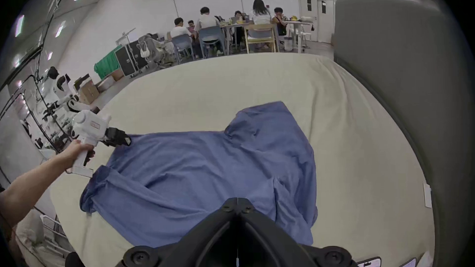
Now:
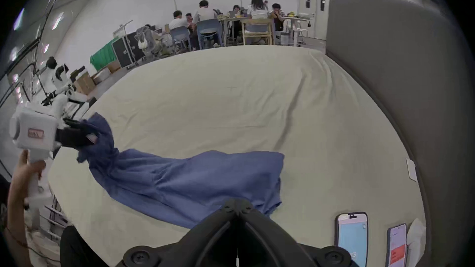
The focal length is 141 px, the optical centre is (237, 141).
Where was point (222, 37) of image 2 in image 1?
[225, 43]
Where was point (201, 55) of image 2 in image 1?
[205, 64]
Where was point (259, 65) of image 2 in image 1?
[266, 77]
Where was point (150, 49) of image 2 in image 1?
[152, 58]
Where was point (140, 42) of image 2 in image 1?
[143, 51]
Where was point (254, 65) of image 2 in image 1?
[260, 76]
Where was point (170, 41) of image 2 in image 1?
[172, 49]
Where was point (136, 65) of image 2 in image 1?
[140, 73]
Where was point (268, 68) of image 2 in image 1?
[276, 80]
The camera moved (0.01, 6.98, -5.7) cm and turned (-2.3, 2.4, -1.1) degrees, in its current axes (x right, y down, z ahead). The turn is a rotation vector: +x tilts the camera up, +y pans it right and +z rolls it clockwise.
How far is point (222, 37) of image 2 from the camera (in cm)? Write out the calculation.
Same point in image 1: (225, 43)
Lens distortion: too large to triangulate
Depth ~ 262.1 cm
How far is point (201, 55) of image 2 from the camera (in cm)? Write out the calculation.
Same point in image 1: (205, 64)
Lens distortion: too large to triangulate
Depth ~ 95.0 cm
